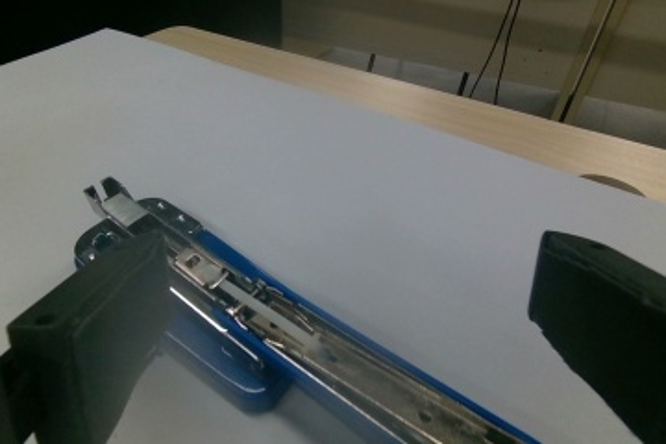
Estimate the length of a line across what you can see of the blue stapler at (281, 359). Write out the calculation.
Real span ≈ 4.6 cm
Endpoints: (249, 409), (316, 307)
Apparent span = √((316 - 249)² + (409 - 307)²) = 122 px
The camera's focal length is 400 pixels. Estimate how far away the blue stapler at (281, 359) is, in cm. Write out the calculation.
Depth = focal length · real span / apparent span = 400 · 4.6 / 122 = 15.1 cm
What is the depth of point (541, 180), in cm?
24.6
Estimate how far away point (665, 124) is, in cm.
111.8
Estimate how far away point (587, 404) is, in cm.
15.0
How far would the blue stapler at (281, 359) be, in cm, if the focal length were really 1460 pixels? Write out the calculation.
Depth = focal length · real span / apparent span = 1460 · 4.6 / 122 = 55.0 cm
